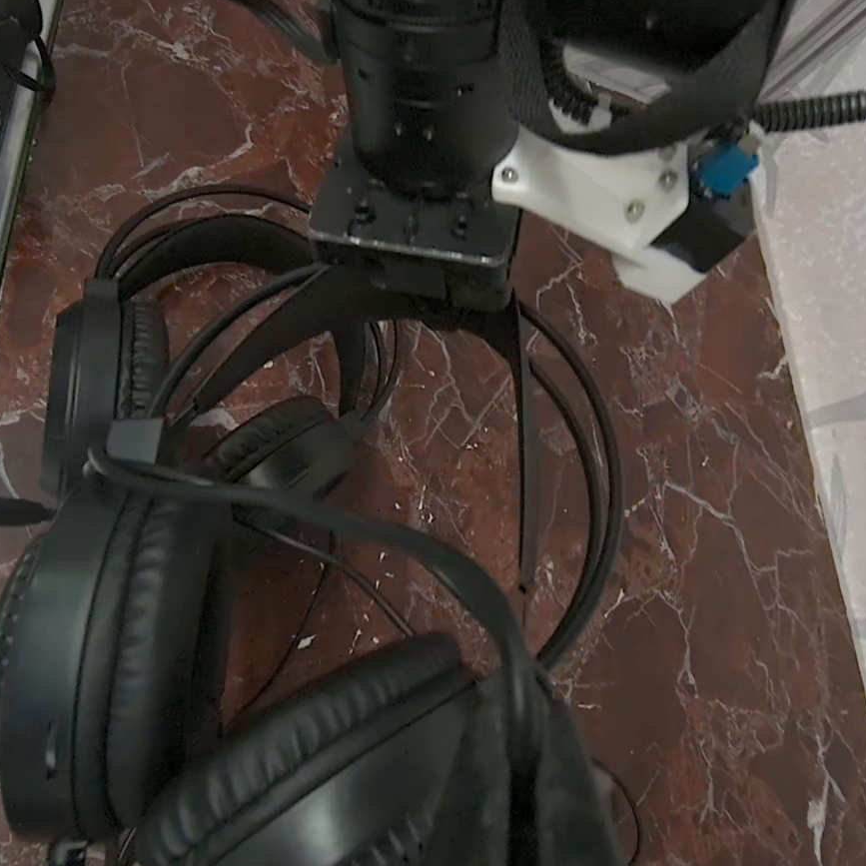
Before the grasp: does the padded earcup at (x=307, y=740) fit within a 0.049 meters grip aperture? Answer: yes
What distance separates the padded earcup at (x=307, y=740) from the camera? No need to be exact. Answer: 0.18 meters
